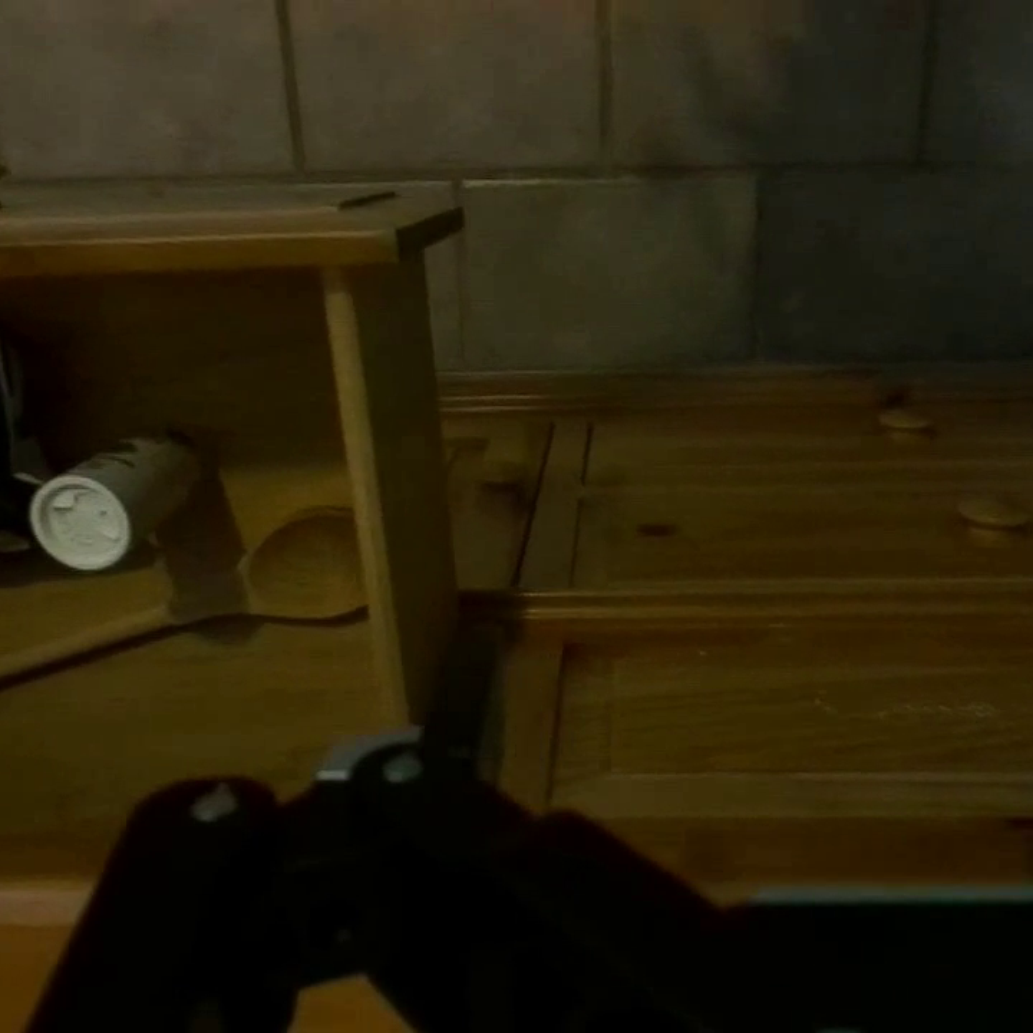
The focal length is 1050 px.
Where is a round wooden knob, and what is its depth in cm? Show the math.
Position in the image: (996, 514)
Endpoints: (959, 514), (1032, 514)
Span in pixels = 1032 − 959 = 73 px
Real span ≈ 4.8 cm
Distance = focal length × real span ÷ span in pixels = 1050 × 4.8 ÷ 73 = 69.0 cm
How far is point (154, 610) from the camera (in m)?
0.53
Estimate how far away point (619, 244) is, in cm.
107.1
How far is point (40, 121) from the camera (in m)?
1.04
